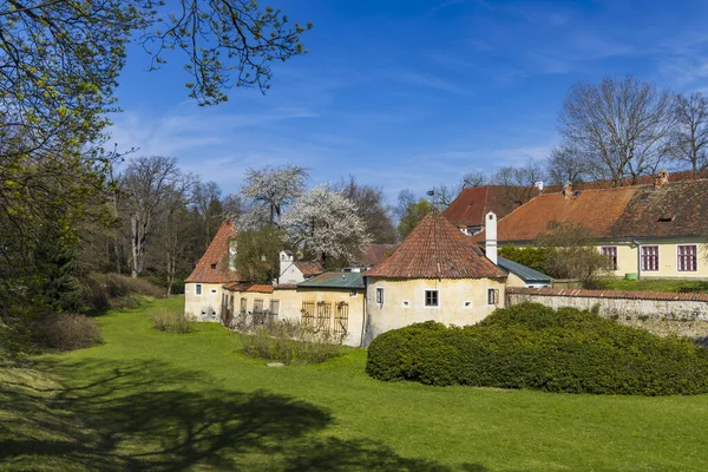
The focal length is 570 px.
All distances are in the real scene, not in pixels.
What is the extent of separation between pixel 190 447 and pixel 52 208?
6151 millimetres

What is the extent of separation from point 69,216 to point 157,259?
167 feet

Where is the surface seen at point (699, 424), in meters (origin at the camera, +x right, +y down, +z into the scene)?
(8.26, 4.50, 13.55)

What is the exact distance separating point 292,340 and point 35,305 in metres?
15.7

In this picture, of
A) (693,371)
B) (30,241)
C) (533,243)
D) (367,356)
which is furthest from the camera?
(533,243)

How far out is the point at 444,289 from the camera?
72.7 feet

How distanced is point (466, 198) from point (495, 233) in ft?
96.8

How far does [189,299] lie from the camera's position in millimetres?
38656

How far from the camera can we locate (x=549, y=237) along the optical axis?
101 feet

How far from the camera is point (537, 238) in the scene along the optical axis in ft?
114

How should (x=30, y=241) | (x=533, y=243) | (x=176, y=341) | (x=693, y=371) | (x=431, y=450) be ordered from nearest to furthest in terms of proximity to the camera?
1. (x=30, y=241)
2. (x=431, y=450)
3. (x=693, y=371)
4. (x=176, y=341)
5. (x=533, y=243)

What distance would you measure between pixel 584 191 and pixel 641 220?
5.96 meters

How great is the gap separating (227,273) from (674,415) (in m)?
28.6

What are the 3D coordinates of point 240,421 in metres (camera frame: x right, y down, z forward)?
(-2.89, 4.71, 14.35)

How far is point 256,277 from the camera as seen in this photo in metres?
35.0

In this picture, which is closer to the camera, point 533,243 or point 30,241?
point 30,241

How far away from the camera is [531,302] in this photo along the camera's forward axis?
22.2 metres

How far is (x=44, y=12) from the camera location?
305 inches

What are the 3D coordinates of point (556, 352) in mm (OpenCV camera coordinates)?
(6271, 3601, 17547)

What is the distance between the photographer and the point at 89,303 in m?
42.1

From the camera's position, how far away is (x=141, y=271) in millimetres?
59750

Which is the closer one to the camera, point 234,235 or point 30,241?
point 30,241

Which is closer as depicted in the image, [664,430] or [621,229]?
[664,430]
